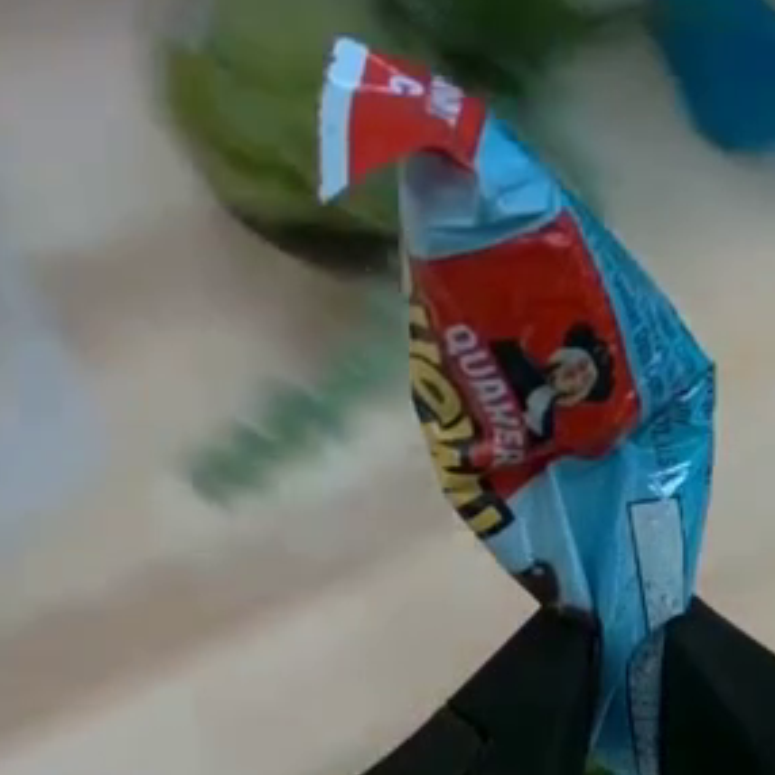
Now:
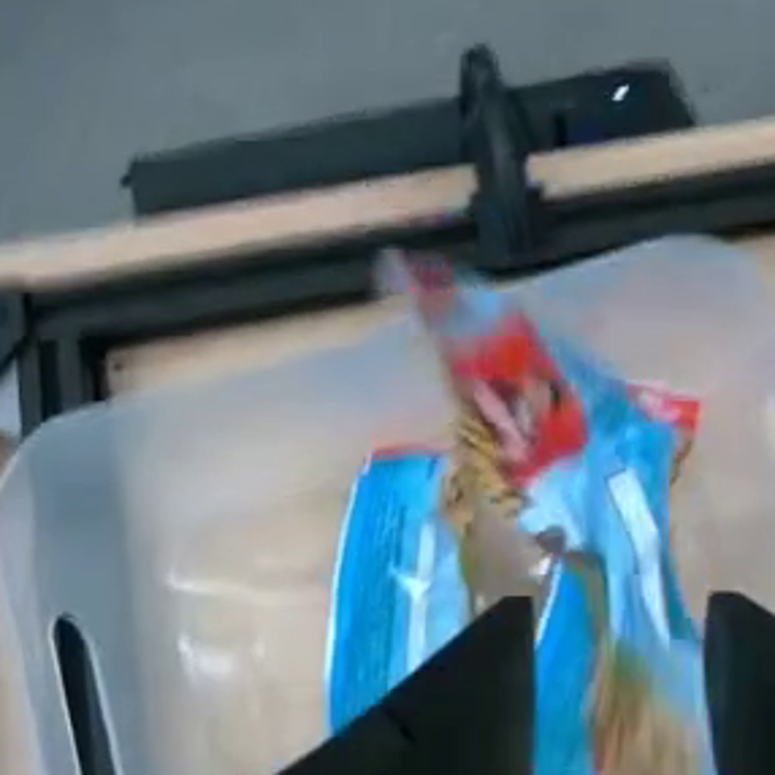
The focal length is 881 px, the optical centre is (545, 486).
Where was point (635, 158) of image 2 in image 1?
out of view
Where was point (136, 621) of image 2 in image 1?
out of view
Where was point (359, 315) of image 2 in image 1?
out of view
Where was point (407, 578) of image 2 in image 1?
out of view
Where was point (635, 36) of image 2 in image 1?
out of view
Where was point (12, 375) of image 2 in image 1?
out of view
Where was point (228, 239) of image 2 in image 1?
out of view
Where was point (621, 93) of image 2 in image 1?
out of view
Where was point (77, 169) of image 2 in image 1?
out of view
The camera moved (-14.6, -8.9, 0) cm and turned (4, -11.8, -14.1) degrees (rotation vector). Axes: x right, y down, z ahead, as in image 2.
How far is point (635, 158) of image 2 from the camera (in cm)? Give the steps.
In image 1: out of view, so can't triangulate
Depth by eye ≈ 32.4 cm
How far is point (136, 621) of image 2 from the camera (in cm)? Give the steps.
In image 1: out of view, so can't triangulate
Depth by eye ≈ 28.2 cm
